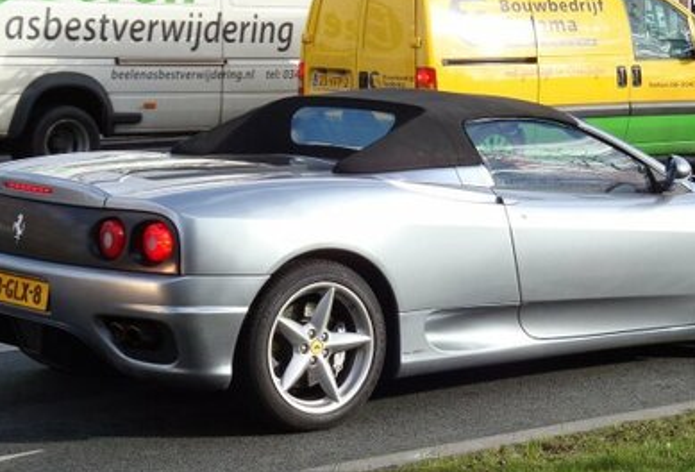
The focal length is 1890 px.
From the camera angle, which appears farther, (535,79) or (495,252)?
(535,79)

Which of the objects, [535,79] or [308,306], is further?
[535,79]

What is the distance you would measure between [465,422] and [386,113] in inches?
59.0

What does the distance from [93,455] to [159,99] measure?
11.5m

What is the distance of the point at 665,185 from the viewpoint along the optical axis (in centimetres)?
854

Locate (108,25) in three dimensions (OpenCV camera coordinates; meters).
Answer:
(-2.21, -1.94, 17.61)

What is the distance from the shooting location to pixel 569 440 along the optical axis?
680 centimetres

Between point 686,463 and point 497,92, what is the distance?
929cm

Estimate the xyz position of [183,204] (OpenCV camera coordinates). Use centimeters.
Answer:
(-61, -12, 707)

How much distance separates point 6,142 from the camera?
17.8 m

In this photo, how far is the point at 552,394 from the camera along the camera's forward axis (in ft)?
26.6

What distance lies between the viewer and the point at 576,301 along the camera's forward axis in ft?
26.7

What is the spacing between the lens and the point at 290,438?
7251 mm

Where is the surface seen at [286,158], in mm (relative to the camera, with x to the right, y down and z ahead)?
(-266, -341, 8324)

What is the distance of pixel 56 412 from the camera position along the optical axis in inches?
306

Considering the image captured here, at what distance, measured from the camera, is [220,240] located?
7012mm

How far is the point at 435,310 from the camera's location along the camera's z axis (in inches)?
302

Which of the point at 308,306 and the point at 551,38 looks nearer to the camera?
the point at 308,306

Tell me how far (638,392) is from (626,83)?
8765 millimetres

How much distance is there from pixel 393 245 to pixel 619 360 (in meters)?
1.83

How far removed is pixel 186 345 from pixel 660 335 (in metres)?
2.49
